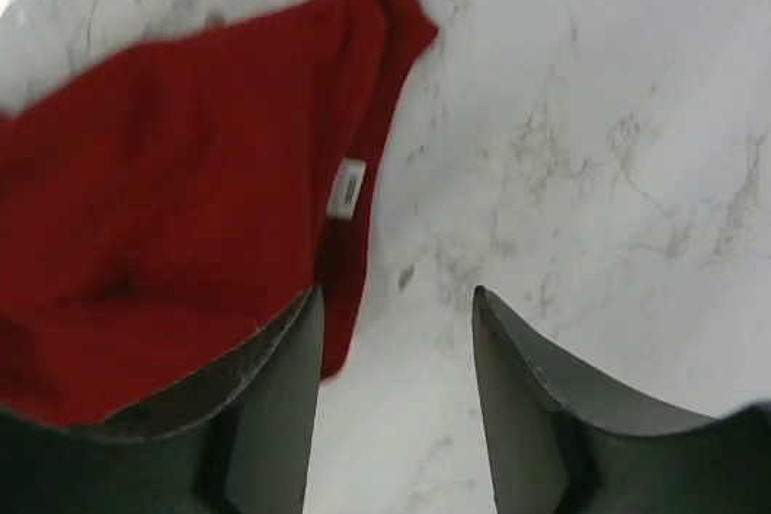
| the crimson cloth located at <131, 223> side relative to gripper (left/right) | Left |
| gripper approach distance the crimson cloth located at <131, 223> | 2.2 inches |
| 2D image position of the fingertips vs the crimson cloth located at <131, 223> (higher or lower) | Lower |
